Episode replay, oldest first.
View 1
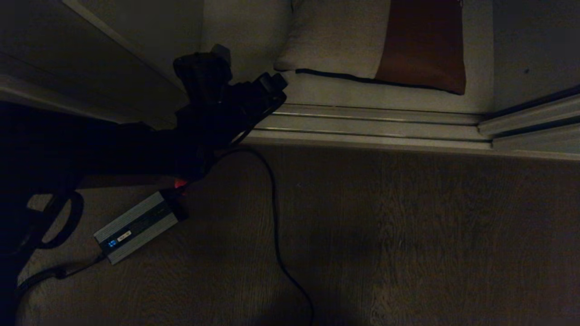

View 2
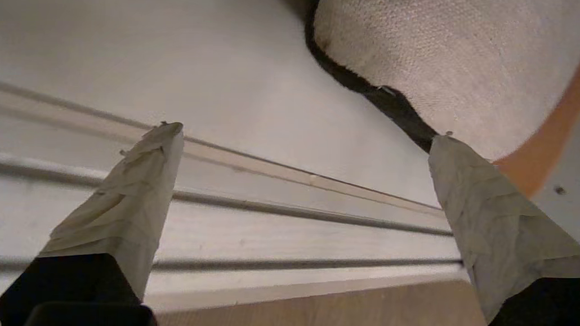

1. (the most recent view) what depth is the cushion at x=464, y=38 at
18.5 cm
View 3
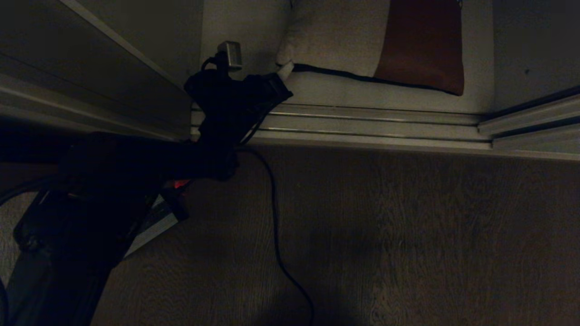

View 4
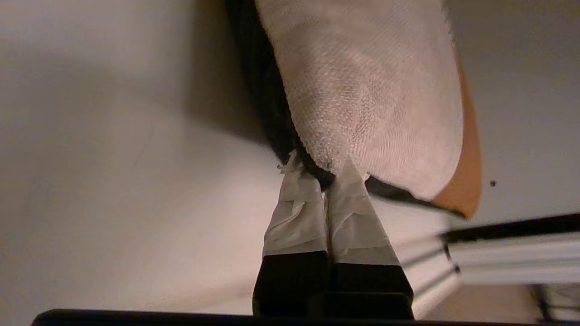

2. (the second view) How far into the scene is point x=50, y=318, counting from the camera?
6.5 cm
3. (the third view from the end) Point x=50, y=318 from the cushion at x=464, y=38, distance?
20.0 cm
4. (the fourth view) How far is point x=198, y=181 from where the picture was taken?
18.9 cm
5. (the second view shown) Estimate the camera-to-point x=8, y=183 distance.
14.9 cm
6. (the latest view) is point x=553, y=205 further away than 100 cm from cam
No
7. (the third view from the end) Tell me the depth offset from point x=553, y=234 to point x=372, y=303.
48.1 cm
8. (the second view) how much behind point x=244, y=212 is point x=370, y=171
9.9 cm
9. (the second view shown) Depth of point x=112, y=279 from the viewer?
7.9 cm
